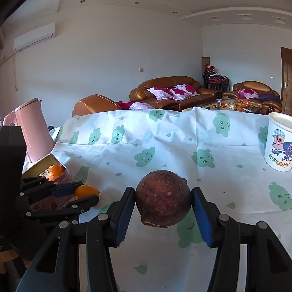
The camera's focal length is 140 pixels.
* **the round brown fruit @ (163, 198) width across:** 4.6 centimeters
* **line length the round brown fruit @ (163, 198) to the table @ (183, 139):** 24.5 centimeters
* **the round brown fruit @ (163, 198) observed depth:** 10.0 centimeters
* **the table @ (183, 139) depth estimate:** 33.0 centimeters
